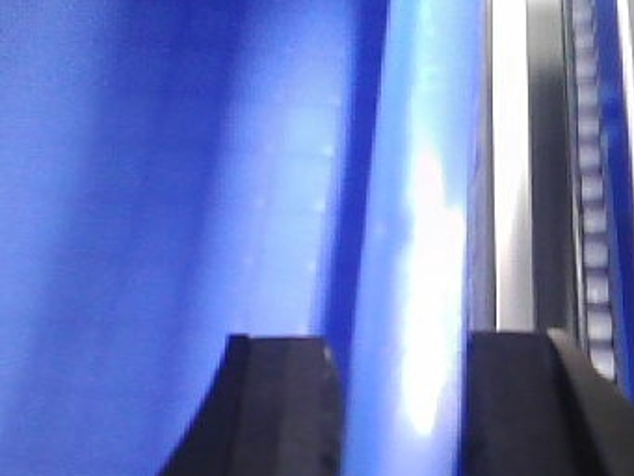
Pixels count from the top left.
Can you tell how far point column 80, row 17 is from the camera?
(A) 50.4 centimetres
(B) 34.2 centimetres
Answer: B
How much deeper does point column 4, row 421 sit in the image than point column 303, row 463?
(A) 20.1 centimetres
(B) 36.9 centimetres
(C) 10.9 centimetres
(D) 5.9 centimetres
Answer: A
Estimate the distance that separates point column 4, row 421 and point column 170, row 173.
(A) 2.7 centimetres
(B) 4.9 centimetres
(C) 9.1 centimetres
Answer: C
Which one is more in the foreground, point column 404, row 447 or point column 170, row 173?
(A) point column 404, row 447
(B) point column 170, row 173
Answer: A
